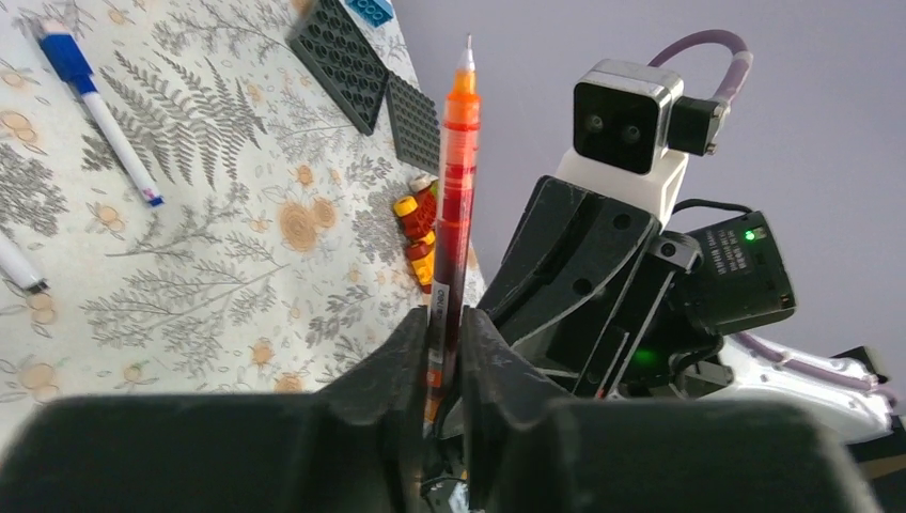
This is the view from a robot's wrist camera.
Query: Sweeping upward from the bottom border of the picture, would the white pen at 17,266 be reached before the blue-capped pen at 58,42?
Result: yes
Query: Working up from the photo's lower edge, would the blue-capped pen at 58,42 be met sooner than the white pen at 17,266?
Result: no
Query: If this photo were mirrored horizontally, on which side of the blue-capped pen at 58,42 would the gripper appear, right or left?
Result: left
